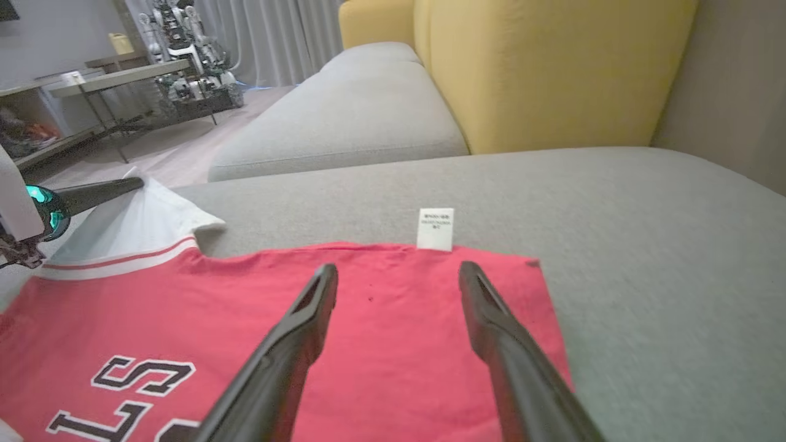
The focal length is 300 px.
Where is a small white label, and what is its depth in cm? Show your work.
Location: (436, 228)
Edge pixels: (433, 249), (437, 208)
Apparent size = √((437 - 433)² + (249 - 208)²) = 41 px
Physical size ≈ 3.2 cm
Depth = focal length · physical size / apparent size = 300 · 3.2 / 41 = 23.4 cm
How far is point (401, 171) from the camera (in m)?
0.380
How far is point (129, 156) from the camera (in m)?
1.875
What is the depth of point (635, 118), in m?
0.498
